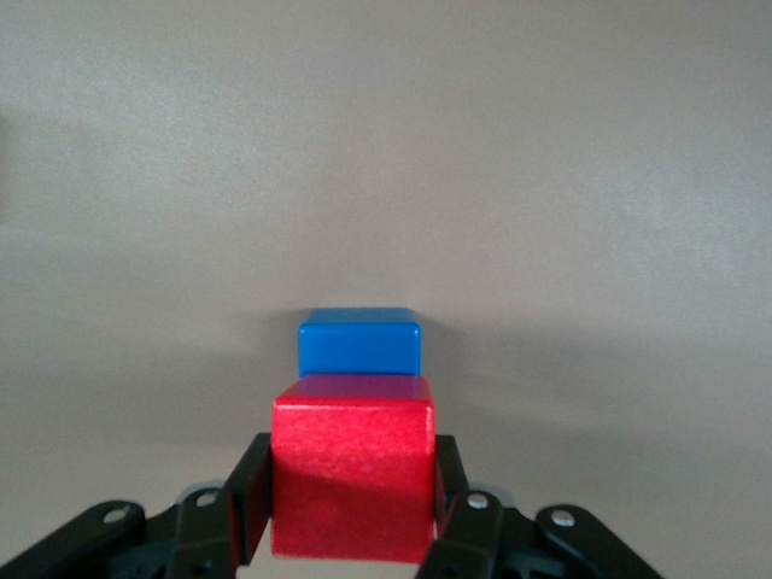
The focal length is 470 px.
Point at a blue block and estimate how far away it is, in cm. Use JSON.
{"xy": [341, 340], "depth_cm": 18.6}
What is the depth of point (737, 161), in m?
0.234
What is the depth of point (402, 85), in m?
0.222
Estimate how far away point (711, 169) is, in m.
0.234
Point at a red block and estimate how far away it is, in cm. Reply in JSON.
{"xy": [352, 434], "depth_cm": 14.3}
